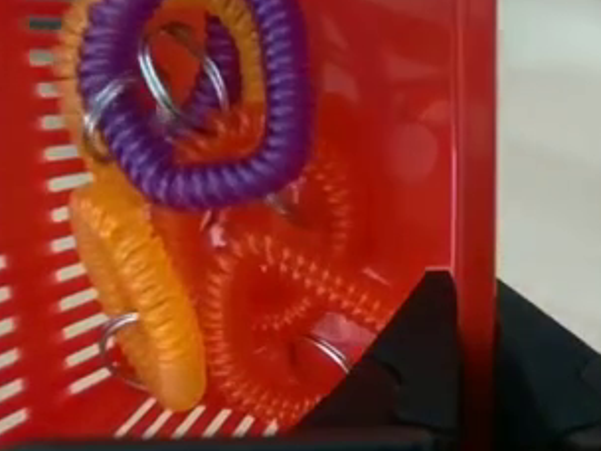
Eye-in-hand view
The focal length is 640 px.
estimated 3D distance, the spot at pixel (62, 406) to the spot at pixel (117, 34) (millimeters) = 108
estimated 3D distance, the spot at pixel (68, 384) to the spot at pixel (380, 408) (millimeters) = 163
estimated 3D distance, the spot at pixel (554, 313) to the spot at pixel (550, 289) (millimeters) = 14
